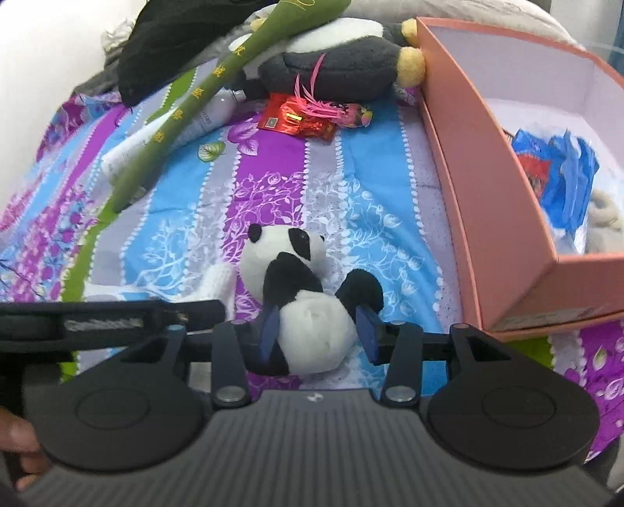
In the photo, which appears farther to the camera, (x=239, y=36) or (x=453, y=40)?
(x=239, y=36)

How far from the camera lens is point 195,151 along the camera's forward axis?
353 mm

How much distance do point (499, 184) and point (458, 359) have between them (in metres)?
0.105

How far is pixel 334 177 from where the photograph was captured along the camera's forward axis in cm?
27.3

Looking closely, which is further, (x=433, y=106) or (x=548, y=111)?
(x=548, y=111)

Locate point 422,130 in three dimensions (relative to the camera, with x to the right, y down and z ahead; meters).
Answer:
(0.124, -0.130, 0.308)

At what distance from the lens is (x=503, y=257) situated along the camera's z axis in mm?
127

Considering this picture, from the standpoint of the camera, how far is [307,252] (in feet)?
0.538

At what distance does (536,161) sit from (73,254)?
53.0 centimetres

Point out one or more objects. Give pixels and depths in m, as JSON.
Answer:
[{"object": "pink feathered trinket", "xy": [335, 111], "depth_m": 0.312}, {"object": "salmon-pink cardboard box", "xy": [487, 218], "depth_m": 0.150}]

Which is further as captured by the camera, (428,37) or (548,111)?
(548,111)

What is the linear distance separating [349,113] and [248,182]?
14.1 centimetres

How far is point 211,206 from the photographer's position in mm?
292

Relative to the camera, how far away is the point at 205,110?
336mm

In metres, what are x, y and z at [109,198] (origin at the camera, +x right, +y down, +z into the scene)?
(-0.311, -0.063, 0.350)

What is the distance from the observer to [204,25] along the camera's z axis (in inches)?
17.42

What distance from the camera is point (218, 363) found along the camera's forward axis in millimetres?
69

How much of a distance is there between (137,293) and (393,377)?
26.6cm
